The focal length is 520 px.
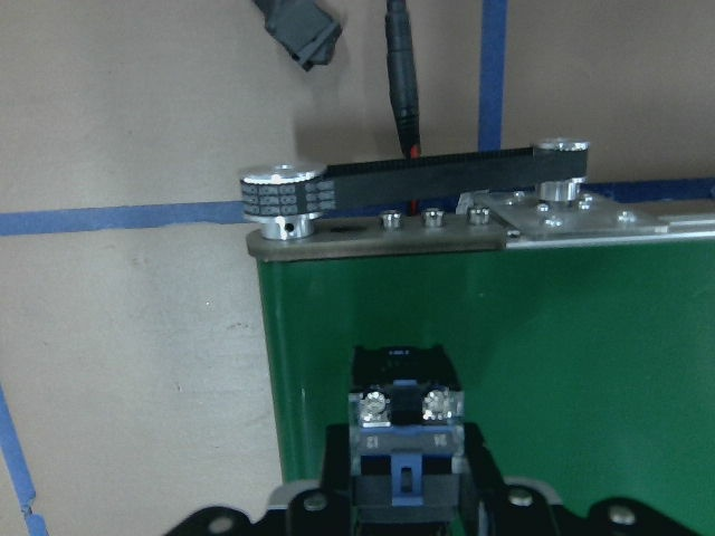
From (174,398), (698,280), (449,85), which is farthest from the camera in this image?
(174,398)

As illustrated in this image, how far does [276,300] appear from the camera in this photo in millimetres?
165

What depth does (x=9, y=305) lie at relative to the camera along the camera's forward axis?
0.770 feet

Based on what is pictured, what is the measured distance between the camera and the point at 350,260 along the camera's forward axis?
16.1 centimetres

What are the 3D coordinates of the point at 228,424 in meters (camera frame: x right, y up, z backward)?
(-0.067, -0.079, -0.263)

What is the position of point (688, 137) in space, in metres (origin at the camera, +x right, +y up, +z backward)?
(0.144, 0.058, -0.226)

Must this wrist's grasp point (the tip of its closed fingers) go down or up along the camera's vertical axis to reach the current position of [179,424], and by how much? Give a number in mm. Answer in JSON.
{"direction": "down", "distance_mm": 21}

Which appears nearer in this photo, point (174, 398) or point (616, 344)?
point (616, 344)

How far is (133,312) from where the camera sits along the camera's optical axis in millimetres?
239

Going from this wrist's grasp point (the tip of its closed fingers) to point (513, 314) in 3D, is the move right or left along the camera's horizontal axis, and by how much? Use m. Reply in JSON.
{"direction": "right", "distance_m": 0.038}

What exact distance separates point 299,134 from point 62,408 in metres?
0.178

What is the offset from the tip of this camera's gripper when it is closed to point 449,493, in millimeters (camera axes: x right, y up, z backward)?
(11, -2, 22)

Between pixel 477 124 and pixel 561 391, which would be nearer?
pixel 561 391

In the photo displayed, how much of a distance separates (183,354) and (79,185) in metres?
0.088

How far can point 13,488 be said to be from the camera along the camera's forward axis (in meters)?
0.269

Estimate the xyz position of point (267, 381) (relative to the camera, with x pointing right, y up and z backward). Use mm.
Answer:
(-46, -55, -256)

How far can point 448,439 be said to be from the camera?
0.139 m

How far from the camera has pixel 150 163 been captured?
0.217 m

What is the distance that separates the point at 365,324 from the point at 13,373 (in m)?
0.187

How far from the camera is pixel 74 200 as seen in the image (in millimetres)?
220

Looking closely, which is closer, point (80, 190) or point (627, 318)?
point (627, 318)

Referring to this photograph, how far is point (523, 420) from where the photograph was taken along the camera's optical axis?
0.607 feet

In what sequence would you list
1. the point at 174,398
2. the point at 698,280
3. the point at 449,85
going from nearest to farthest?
1. the point at 698,280
2. the point at 449,85
3. the point at 174,398

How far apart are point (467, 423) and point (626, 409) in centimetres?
7.1

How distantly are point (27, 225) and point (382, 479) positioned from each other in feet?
0.615

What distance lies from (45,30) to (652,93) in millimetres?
246

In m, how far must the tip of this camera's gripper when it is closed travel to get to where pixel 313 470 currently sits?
0.042
